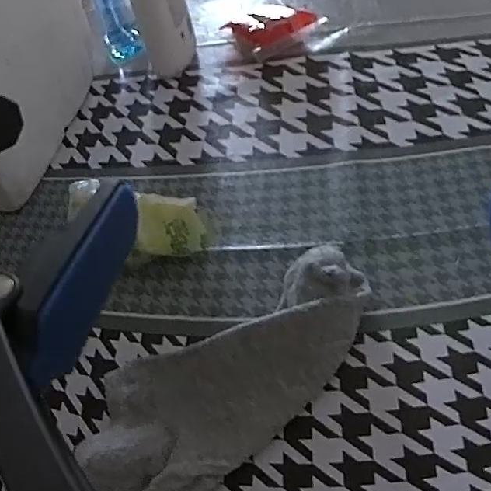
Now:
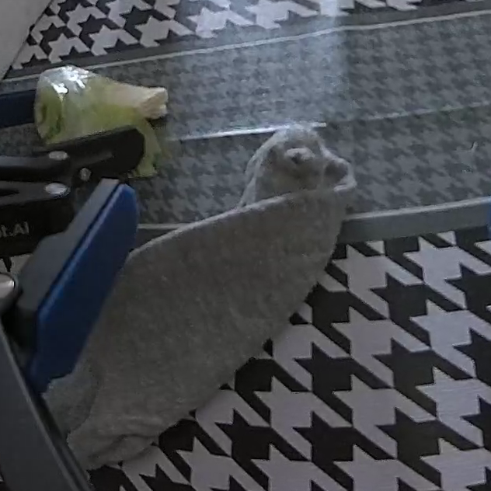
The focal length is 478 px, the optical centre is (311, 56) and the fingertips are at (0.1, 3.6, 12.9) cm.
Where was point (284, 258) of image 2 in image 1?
[320, 344]
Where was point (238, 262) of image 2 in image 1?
[286, 347]
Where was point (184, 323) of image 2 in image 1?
[243, 392]
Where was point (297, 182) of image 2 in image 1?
[329, 290]
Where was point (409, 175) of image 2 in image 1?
[408, 282]
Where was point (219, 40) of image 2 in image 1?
[248, 164]
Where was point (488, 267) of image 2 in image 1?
[467, 348]
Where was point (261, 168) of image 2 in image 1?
[300, 278]
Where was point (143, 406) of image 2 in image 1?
[213, 454]
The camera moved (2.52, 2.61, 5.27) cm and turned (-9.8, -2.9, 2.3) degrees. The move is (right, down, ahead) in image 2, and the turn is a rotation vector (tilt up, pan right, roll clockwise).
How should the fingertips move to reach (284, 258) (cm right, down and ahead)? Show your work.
In image 1: (320, 344)
Lens distortion: large, but it mostly cancels out here
Without the rotation = (320, 344) rotated by (9.8, 2.9, -2.3) degrees = (352, 242)
Shift in x = 352 − 284 = 68 px
Pixels from centre = 352 − 311 = 41 px
Depth = (focal length × move right − pixels from centre × move ahead) ÷ shift = (478 × 2.52 − 41 × 5.27) ÷ 68 = (1204.56 − 216.07) ÷ 68 = 988.49 ÷ 68 = 14.5 cm
Right of the camera ≈ -0.9 cm
Down from the camera ≈ 6.5 cm
From the fingertips = (right, down, depth) − fingertips = (-0.9, 6.5, 14.5) − (0.1, 3.6, 12.9) = (-1.0, 2.9, 1.6) cm
Between the fingers? no
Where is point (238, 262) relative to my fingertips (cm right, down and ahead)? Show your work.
In image 1: (286, 347)
Lens distortion: large, but it mostly cancels out here
Without the rotation = (286, 347) rotated by (9.8, 2.9, -2.3) degrees = (320, 245)
Shift in x = 320 − 238 = 82 px
Pixels from centre = 320 − 311 = 9 px
Depth = (focal length × move right − pixels from centre × move ahead) ÷ shift = (478 × 2.52 − 9 × 5.27) ÷ 82 = (1204.56 − 47.43) ÷ 82 = 1157.13 ÷ 82 = 14.1 cm
Right of the camera ≈ -2.3 cm
Down from the camera ≈ 6.5 cm
From the fingertips = (right, down, depth) − fingertips = (-2.3, 6.5, 14.1) − (0.1, 3.6, 12.9) = (-2.4, 2.9, 1.2) cm
Between the fingers? no
